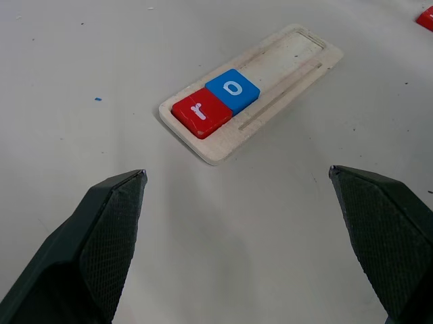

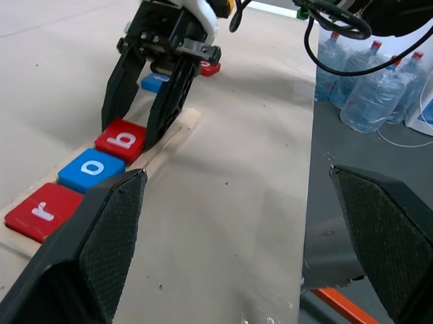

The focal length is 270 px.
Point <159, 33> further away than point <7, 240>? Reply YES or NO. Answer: YES
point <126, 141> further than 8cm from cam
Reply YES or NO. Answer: YES
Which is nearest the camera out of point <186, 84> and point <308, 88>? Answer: point <186, 84>
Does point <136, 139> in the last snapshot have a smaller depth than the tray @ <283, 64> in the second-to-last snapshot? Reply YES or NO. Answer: YES
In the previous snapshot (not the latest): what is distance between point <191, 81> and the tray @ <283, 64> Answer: 8.2cm
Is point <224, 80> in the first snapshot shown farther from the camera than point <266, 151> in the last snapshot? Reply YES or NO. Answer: NO
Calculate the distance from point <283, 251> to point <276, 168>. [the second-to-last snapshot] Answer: 5.5cm
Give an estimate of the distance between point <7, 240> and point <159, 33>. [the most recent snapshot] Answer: 16.1cm
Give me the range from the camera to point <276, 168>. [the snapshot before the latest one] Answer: 18.0cm
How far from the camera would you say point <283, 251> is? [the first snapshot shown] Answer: 15.3cm
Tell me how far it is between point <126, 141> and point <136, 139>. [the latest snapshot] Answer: 0.7cm
